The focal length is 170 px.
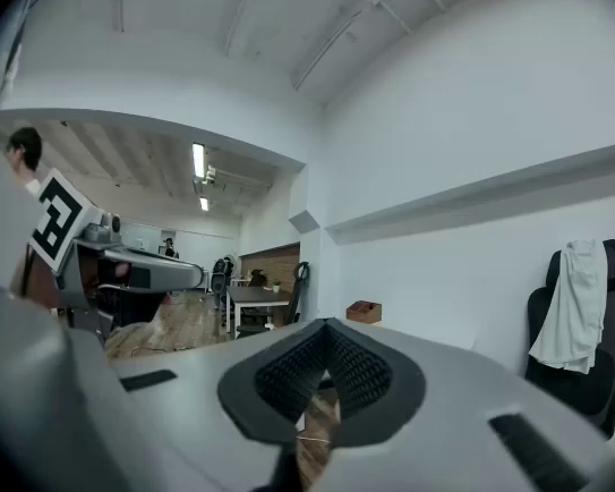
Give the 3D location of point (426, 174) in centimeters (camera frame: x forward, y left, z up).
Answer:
(72.0, -61.4, 37.3)

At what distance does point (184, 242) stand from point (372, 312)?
6854 millimetres

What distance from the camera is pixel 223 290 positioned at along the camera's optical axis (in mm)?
3485

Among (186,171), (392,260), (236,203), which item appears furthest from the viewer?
(236,203)

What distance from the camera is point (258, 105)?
140.0 centimetres

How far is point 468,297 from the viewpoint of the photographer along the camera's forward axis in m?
0.624

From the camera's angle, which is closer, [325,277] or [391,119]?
[391,119]

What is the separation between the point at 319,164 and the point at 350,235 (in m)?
0.784

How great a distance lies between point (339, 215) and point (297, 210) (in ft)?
1.575

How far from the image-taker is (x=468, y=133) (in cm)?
50.0

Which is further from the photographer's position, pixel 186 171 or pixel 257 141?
pixel 186 171

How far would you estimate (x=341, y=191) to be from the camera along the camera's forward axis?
1.357 m

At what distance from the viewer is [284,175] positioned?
2.898 m

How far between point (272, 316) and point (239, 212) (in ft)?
16.252

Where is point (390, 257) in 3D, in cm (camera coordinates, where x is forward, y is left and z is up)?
(107.9, -55.9, -8.6)

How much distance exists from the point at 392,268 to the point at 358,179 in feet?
2.259

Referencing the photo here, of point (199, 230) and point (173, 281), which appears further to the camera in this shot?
point (199, 230)

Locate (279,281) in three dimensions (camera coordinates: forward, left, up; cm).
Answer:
(272.8, 45.8, -57.3)

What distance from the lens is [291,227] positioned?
2275 millimetres

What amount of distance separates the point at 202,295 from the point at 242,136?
17.676ft

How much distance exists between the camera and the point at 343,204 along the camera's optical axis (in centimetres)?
131.7

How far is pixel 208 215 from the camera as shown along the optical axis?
617.3 cm

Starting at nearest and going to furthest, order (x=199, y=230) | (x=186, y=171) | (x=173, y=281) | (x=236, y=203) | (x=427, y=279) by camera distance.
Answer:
(x=173, y=281) < (x=427, y=279) < (x=186, y=171) < (x=236, y=203) < (x=199, y=230)
